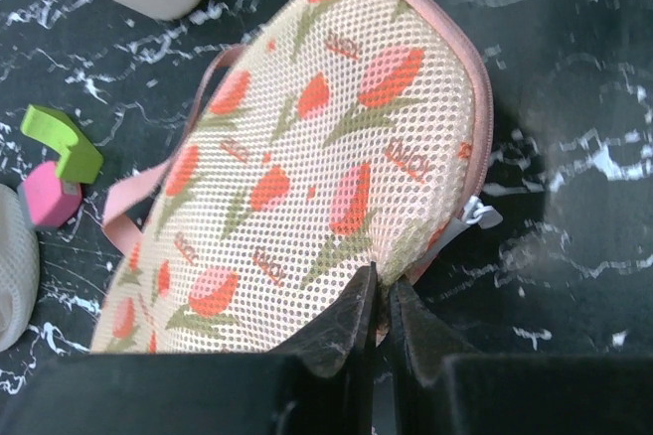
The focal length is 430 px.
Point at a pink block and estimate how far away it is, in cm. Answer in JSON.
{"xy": [47, 191], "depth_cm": 33.5}
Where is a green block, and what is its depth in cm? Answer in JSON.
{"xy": [65, 141], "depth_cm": 34.6}
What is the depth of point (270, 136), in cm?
18.6
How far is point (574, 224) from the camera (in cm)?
18.5
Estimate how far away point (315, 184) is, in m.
0.163
